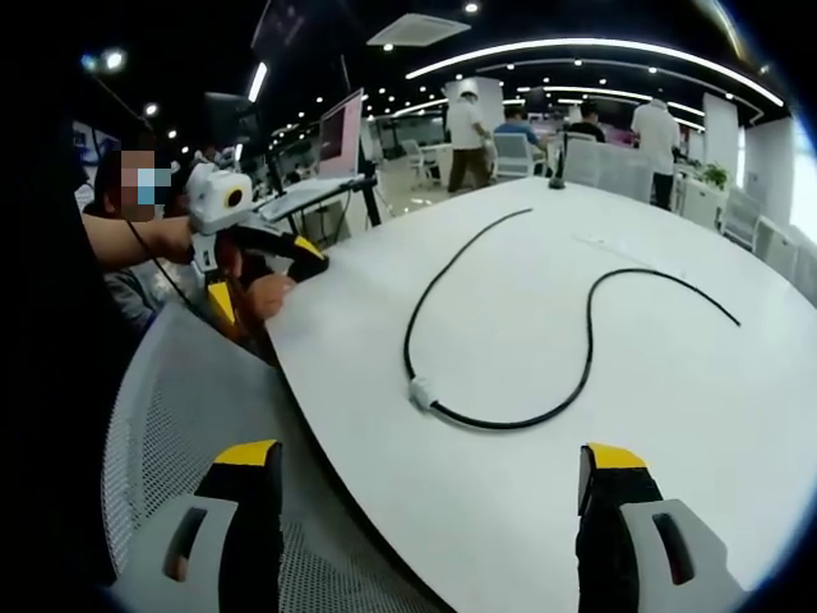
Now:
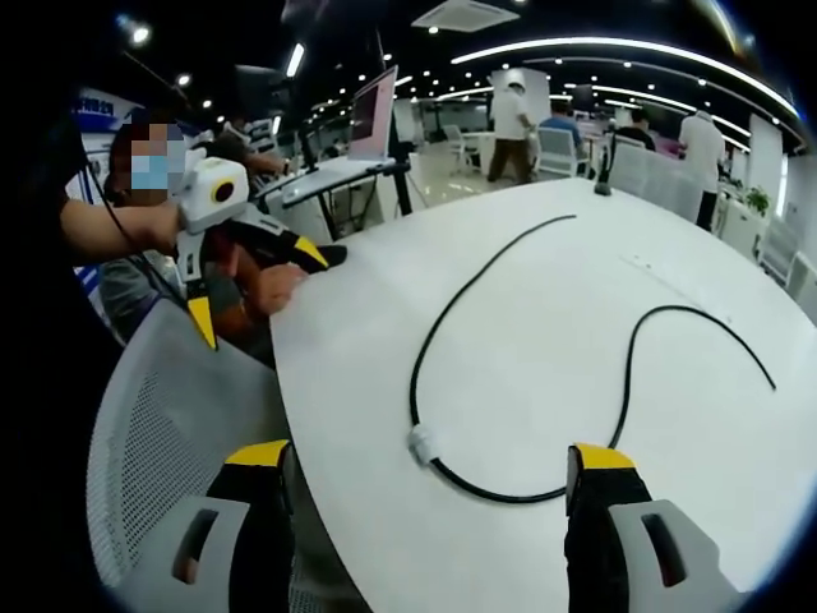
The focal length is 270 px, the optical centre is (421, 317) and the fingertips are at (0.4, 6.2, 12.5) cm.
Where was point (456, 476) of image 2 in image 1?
[455, 414]
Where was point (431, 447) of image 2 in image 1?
[429, 393]
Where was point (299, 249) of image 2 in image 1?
[298, 246]
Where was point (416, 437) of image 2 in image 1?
[415, 386]
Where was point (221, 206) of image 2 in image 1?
[232, 210]
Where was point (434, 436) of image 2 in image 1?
[431, 383]
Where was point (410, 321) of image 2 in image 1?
[393, 309]
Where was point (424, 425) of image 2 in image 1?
[421, 377]
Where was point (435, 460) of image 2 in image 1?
[435, 403]
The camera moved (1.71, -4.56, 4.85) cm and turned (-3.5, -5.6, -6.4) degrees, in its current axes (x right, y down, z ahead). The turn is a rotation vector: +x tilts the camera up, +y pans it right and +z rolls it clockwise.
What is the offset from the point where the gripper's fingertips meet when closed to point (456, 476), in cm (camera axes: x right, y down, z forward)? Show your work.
Same point in image 1: (455, 414)
Lens distortion: too large to triangulate
Estimated depth ≈ 18.4 cm
Right of the camera ≈ 2.8 cm
Down from the camera ≈ 12.5 cm
From the fingertips = (right, down, depth) − fingertips = (2.8, 12.5, 18.4) − (0.4, 6.2, 12.5) = (2.4, 6.3, 5.9) cm
Between the fingers? no
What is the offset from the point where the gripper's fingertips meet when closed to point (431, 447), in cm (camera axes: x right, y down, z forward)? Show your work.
Same point in image 1: (429, 393)
Lens distortion: too large to triangulate
Estimated depth ≈ 19.8 cm
Right of the camera ≈ 0.8 cm
Down from the camera ≈ 10.4 cm
From the fingertips = (right, down, depth) − fingertips = (0.8, 10.4, 19.8) − (0.4, 6.2, 12.5) = (0.4, 4.2, 7.3) cm
Between the fingers? no
